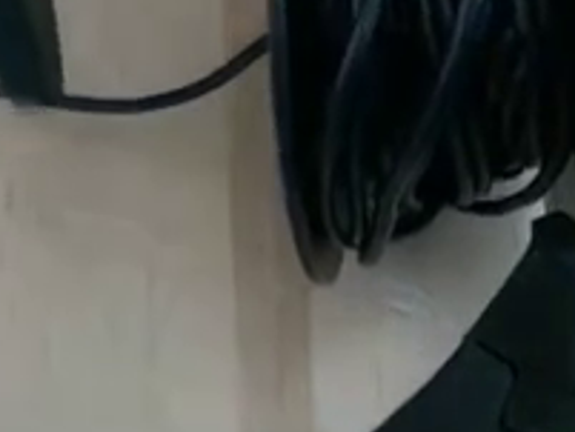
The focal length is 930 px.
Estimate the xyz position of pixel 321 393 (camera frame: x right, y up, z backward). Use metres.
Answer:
(0.006, -0.025, -0.137)

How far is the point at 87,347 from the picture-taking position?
0.139 meters

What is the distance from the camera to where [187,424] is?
0.136 metres

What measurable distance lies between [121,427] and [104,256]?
0.080ft

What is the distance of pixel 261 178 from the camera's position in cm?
14.8

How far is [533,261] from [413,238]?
5.6 centimetres

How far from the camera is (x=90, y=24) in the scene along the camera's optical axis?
0.510 ft

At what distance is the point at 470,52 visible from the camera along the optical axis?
0.337 feet

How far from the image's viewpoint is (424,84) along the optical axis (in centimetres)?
10.6

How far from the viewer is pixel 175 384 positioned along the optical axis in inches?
5.41

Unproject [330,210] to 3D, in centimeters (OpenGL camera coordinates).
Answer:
(0.6, 0.1, -11.2)

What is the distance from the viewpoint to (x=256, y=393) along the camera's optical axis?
137 mm

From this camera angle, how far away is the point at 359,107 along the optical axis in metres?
0.105

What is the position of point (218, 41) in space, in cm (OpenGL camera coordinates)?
(-1.1, 2.9, -15.5)

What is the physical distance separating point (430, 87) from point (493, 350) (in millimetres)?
42

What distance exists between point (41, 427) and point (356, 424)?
4.1 centimetres

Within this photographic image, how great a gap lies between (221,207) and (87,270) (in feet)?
0.067

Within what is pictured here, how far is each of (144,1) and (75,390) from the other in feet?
0.203
